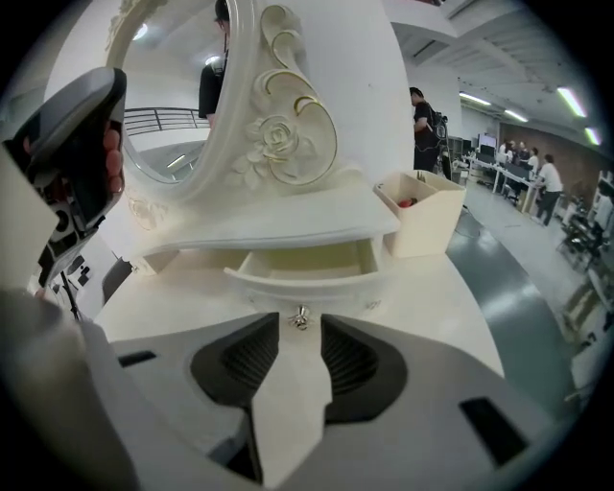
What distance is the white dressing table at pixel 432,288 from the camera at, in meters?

about 0.145 m

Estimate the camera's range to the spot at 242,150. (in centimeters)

about 20.7 cm

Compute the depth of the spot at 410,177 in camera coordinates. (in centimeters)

about 19.6 cm

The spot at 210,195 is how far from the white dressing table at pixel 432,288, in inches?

about 15.9 in

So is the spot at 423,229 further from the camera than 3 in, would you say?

yes

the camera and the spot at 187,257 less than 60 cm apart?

yes

